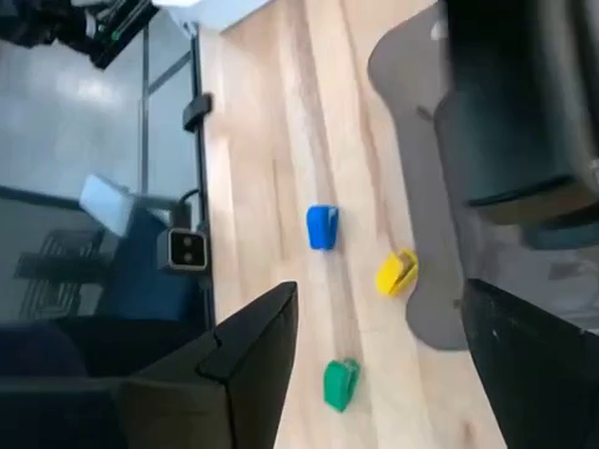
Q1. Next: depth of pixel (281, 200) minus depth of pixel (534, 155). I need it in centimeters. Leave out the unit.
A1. 27.0

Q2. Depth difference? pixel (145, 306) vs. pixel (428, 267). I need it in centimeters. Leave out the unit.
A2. 84.3

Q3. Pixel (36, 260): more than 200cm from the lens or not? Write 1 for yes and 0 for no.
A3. 0

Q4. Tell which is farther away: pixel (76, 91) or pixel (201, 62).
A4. pixel (76, 91)

